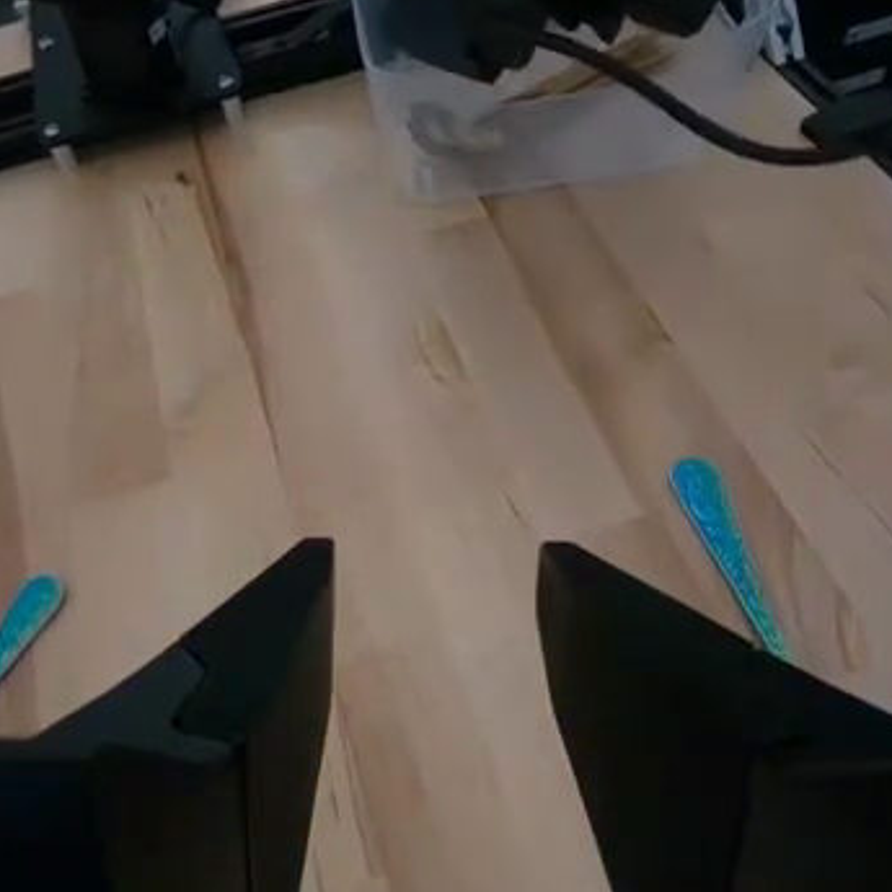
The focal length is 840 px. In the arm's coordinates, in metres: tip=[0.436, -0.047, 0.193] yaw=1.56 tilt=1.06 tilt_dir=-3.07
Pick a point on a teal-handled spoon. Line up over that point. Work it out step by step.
Teal-handled spoon: at (40, 601)
Spot straight below the gripper: below the picture
Gap right in the picture ≈ -0.176 m
Gap up in the picture ≈ 0.113 m
Picture right, in the arm's axes = (cos(yaw), sin(yaw)) = (cos(1.56), sin(1.56)) = (0.011, 1.000)
Picture up, in the arm's axes = (-sin(yaw), cos(yaw)) = (-1.000, 0.011)
Move = gap right × picture right + gap up × picture up = -0.176 × (0.011, 1.000) + 0.113 × (-1.000, 0.011) = (-0.115, -0.175) m
Goal = tip + move = (0.436, -0.047) + (-0.115, -0.175) = (0.321, -0.222) m
Length of the move = √((-0.115)² + (-0.175)²) = 0.209 m
Lined up already (within 0.02 m)? 0.209 ≥ 0.02, so no
